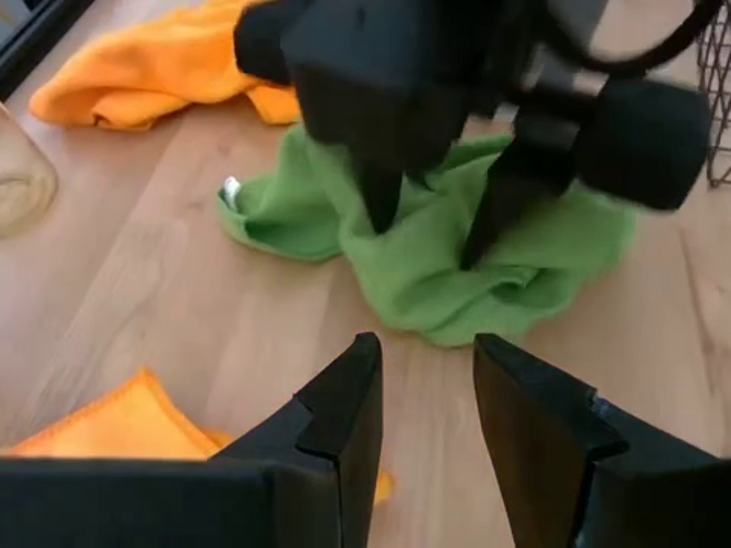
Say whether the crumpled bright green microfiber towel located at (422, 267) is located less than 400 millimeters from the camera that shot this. yep
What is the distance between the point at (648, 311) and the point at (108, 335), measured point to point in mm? 283 millimeters
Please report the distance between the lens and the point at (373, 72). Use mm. 125 millimeters
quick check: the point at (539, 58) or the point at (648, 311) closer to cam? the point at (539, 58)
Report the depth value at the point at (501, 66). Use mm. 137 millimeters
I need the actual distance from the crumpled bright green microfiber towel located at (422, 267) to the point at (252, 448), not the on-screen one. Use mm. 180 millimeters
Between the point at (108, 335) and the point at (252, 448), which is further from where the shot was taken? the point at (108, 335)
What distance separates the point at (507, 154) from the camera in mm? 188 millimeters
